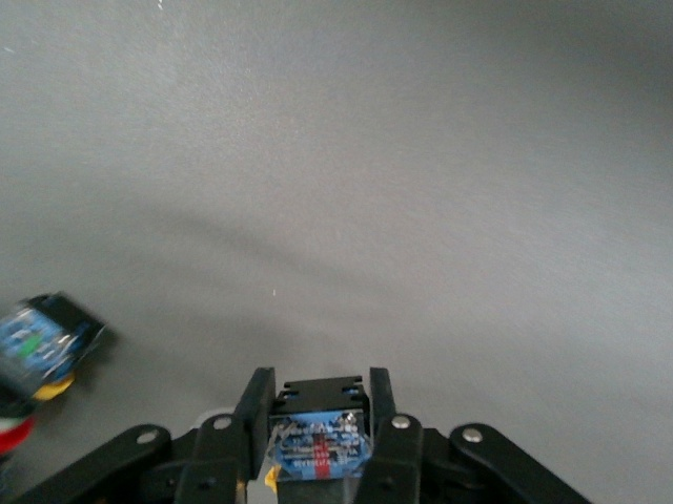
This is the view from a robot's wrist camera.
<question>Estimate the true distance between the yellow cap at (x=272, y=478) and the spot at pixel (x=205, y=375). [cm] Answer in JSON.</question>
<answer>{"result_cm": 9.6}</answer>
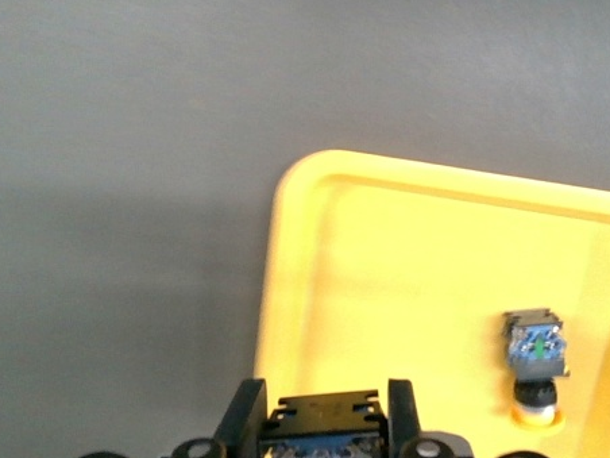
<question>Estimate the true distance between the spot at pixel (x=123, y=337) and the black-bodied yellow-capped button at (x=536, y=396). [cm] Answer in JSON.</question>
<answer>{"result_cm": 29.6}</answer>
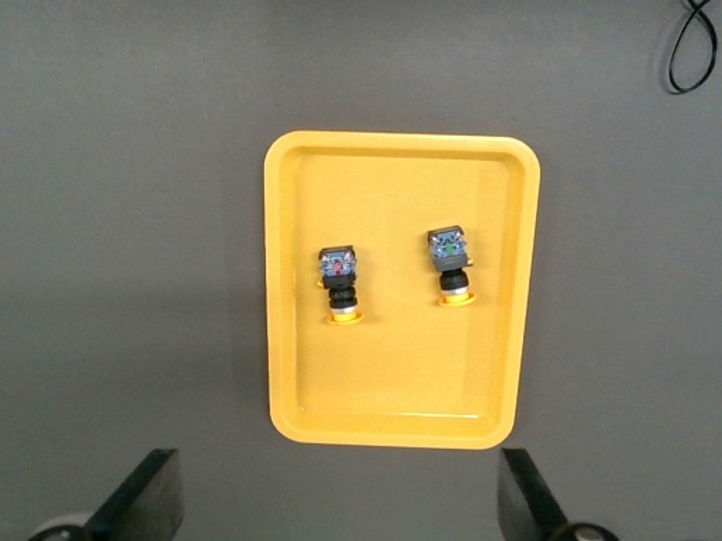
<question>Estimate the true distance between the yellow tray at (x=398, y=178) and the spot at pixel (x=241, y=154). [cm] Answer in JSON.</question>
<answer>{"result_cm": 16.1}</answer>
